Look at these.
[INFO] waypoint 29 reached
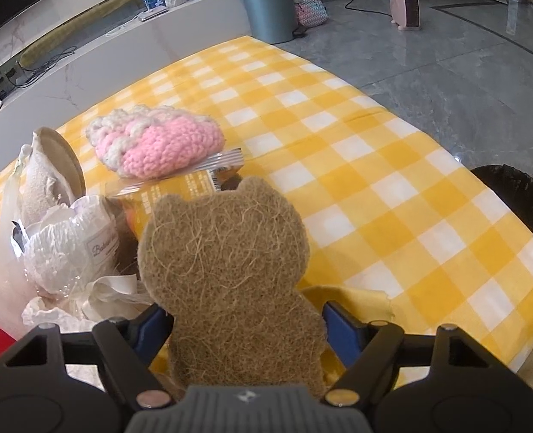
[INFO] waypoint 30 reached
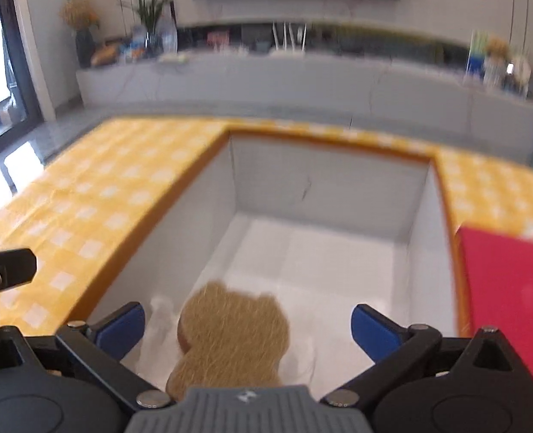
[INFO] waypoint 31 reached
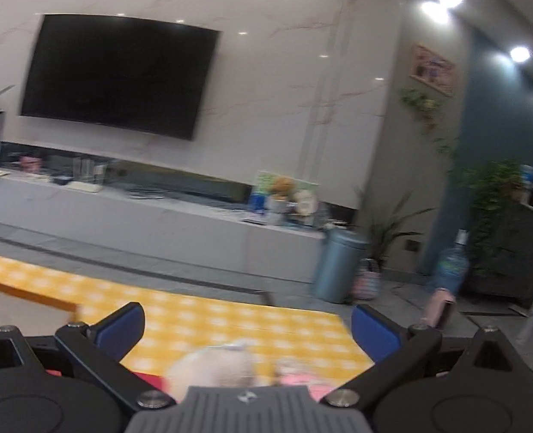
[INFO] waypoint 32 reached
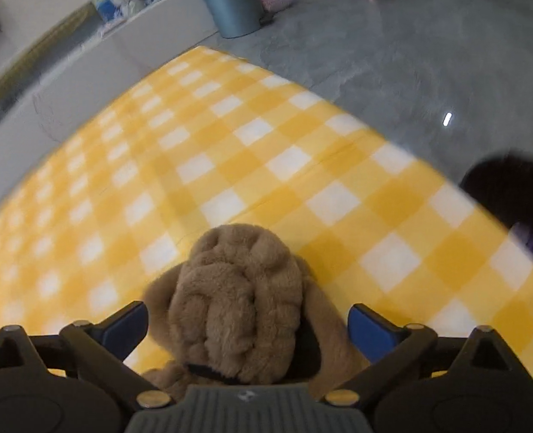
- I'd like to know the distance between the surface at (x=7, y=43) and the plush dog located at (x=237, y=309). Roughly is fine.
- about 1.75 meters
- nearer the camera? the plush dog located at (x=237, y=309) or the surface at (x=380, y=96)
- the plush dog located at (x=237, y=309)
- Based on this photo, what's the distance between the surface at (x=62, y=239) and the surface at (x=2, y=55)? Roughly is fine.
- about 1.54 meters
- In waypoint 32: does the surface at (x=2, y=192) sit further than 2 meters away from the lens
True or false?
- false
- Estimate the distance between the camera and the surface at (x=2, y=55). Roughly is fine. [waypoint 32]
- about 1.01 meters
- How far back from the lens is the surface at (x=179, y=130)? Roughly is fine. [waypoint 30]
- about 0.58 meters
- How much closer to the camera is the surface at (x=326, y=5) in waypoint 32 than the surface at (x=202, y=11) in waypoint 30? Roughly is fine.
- 0.38 meters
